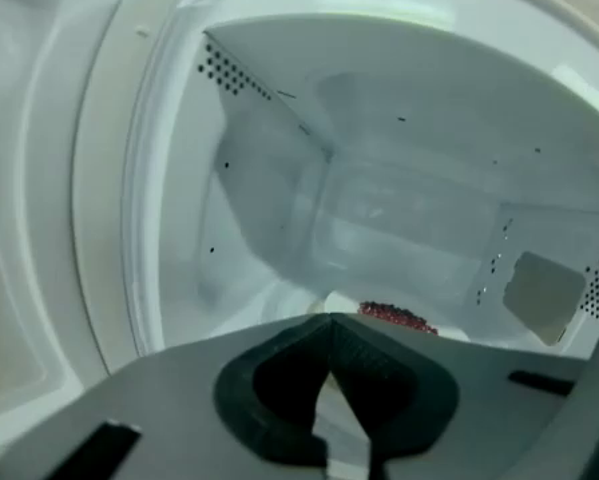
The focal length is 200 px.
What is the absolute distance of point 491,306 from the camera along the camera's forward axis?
0.617 ft

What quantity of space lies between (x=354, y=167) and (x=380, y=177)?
0.120 ft

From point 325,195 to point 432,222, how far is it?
15.5cm

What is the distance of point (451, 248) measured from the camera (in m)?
0.238

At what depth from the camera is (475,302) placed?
0.714ft

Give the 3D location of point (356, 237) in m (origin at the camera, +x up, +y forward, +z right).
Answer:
(0.003, 0.278, 0.080)

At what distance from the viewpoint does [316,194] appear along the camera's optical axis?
25.9 cm

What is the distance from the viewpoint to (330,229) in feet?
0.931

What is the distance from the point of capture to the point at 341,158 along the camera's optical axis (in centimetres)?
24.5

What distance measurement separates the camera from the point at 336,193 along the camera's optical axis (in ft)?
0.877

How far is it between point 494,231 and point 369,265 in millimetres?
189

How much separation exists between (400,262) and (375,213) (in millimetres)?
81

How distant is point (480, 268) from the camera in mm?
224

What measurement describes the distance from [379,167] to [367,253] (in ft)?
0.397

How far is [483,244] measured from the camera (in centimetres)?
21.9

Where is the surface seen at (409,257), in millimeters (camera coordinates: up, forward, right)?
(-28, 261, 155)

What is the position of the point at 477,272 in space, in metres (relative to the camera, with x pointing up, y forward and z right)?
(-0.056, 0.229, 0.257)
